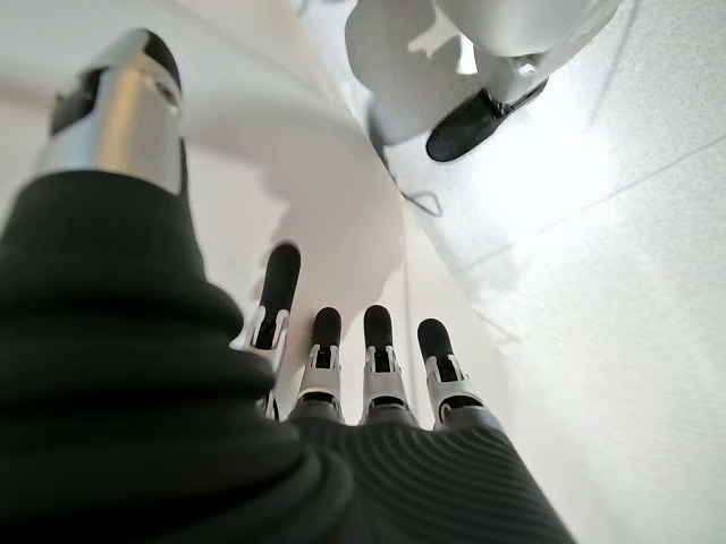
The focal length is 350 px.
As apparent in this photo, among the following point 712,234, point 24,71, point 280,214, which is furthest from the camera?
point 712,234

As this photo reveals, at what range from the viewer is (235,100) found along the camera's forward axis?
22.3 centimetres

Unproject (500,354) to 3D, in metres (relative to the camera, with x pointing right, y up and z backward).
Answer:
(0.265, -0.167, -0.590)

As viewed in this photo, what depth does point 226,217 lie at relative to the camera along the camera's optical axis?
15.3 cm

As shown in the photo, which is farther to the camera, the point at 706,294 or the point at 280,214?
the point at 706,294

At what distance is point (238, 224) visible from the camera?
0.158m

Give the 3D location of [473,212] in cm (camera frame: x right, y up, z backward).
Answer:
(21.1, 6.3, -56.2)

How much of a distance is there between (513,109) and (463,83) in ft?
0.262

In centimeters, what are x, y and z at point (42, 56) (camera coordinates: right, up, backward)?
(-9.4, 6.2, -11.5)

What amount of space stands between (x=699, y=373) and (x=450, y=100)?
1.665 ft

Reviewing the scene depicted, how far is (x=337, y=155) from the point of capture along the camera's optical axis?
1.194 feet

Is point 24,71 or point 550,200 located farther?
point 550,200

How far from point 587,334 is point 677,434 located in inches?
6.77

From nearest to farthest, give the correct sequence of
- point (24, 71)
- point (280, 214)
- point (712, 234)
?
1. point (24, 71)
2. point (280, 214)
3. point (712, 234)

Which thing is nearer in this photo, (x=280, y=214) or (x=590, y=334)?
(x=280, y=214)

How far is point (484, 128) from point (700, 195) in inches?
11.19

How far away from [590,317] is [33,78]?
0.645 m

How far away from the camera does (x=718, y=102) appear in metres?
0.456

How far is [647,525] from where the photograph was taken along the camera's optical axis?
1.694 feet

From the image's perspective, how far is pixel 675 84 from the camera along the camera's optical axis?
46.5 centimetres

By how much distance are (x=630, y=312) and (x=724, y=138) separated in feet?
0.814

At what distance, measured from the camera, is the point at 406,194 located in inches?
22.91

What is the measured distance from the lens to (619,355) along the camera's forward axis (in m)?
0.525
